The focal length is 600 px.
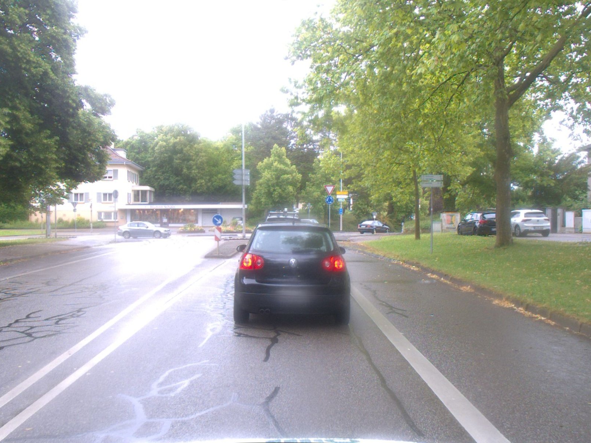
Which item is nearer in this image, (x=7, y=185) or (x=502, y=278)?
(x=502, y=278)

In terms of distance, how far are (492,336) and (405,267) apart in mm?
11780

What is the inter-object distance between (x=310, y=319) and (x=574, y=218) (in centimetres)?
3838

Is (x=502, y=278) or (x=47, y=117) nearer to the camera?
(x=502, y=278)

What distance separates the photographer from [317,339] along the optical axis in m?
7.89

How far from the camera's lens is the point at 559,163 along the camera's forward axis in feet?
153

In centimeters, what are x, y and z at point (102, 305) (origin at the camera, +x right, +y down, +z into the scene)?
(-346, 144, 1066)

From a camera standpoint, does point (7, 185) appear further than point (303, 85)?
Yes

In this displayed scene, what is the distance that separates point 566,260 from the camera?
55.4 ft

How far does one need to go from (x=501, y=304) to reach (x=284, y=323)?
5.13 metres

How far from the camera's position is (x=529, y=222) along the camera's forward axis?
3342 cm

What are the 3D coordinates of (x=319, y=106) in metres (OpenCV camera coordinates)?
(0.77, -3.53, 19.20)

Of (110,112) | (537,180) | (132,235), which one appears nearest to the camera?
(110,112)

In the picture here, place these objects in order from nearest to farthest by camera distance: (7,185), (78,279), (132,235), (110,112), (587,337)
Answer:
(587,337) → (78,279) → (7,185) → (110,112) → (132,235)

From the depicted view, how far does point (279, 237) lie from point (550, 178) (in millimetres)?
41738

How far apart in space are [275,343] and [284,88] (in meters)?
12.8

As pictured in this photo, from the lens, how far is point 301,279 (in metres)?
8.21

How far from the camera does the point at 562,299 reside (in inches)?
419

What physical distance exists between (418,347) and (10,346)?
197 inches

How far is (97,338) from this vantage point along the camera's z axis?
762 centimetres

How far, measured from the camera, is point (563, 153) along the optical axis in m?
48.2

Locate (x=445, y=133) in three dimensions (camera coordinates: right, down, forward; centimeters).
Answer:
(718, -405, 2879)

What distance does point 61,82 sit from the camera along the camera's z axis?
29.6 metres
